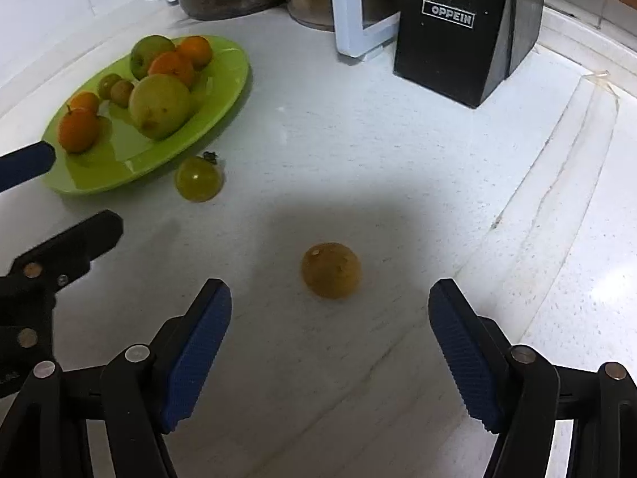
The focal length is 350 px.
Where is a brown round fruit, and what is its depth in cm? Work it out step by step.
Position in the image: (329, 267)
Opposite edges: (301, 270), (360, 270)
Span in the image = 360 - 301 = 59 px
Real span: about 2.7 cm
Depth = focal length * real span / span in the image = 350 * 2.7 / 59 = 16.0 cm
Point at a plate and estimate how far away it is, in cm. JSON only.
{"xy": [121, 155], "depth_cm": 24.1}
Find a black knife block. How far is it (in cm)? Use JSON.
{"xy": [467, 29], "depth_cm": 21.2}
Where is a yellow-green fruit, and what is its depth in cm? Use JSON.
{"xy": [159, 101], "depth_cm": 21.8}
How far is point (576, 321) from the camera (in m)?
0.140
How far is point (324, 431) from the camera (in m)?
0.124
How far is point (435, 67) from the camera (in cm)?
25.0
